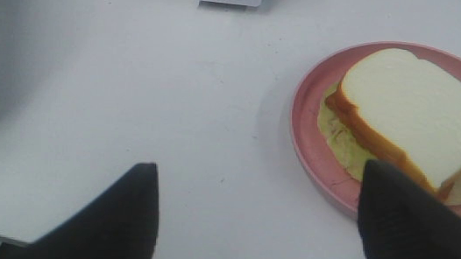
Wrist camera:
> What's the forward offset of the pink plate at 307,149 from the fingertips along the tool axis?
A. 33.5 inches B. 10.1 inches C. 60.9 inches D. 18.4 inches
B
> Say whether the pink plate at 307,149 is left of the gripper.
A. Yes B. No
B
